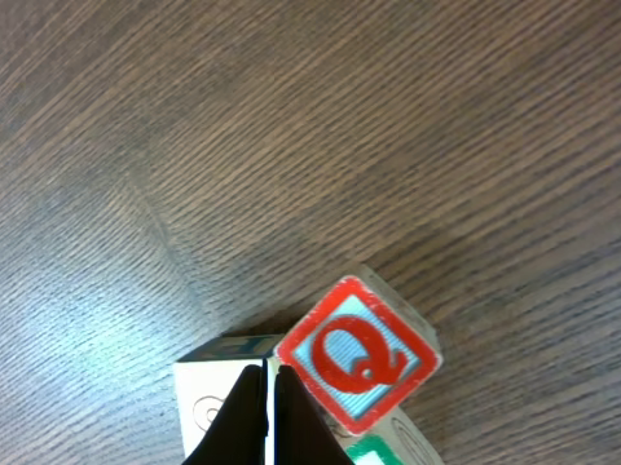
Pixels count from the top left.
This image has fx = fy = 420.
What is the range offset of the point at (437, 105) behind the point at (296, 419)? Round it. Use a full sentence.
The difference in camera distance, the point at (437, 105) minus the point at (296, 419), is 0.06 m.
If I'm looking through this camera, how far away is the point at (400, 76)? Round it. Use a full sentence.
The distance between the lens and the point at (400, 76) is 0.13 m.
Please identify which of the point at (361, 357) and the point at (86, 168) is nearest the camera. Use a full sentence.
In the comparison between the point at (361, 357) and the point at (86, 168), the closer to the camera is the point at (361, 357).
